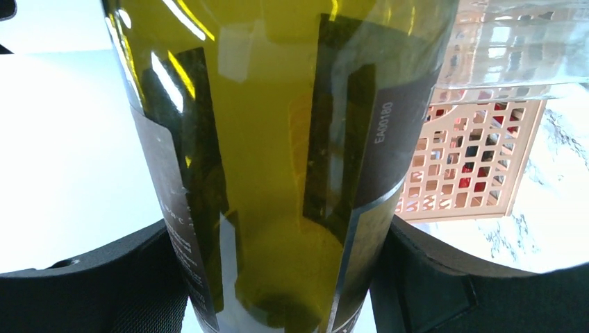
> Please report the distance between the lens and the bottle at (278, 86).
0.058 m
